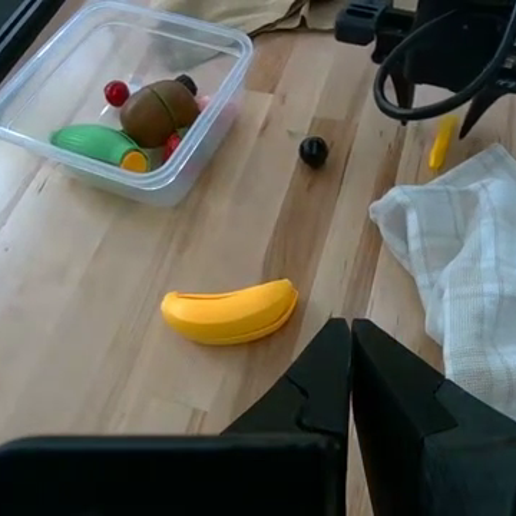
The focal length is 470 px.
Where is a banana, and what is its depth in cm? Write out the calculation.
Location: (220, 320)
Endpoints: (166, 322), (295, 307)
Size in the image = sqrt((295 - 166)^2 + (322 - 307)^2) = 130 px
Actual size: about 8.9 cm
Depth = focal length * actual size / size in the image = 470 * 8.9 / 130 = 32.2 cm
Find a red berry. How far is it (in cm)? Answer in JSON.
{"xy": [115, 91], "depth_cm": 42.4}
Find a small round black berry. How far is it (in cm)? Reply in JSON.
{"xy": [313, 149], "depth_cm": 39.5}
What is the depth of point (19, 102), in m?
0.38
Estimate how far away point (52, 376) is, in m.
0.33
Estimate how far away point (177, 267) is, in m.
0.37
